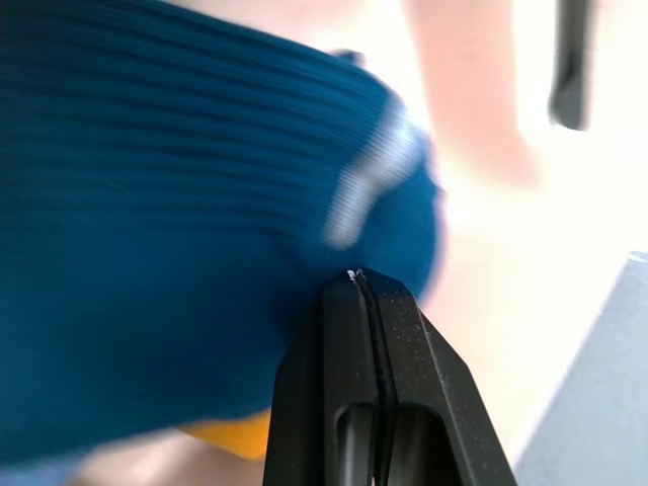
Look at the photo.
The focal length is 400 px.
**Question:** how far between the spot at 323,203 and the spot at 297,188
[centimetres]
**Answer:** 0.8 cm

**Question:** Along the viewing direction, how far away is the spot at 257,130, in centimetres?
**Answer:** 7.7 cm

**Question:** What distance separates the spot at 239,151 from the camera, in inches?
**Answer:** 3.0 in

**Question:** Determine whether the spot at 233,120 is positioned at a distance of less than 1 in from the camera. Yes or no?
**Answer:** no

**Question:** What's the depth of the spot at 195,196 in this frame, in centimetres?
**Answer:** 7.6 cm

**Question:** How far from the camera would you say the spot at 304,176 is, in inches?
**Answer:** 3.3 in

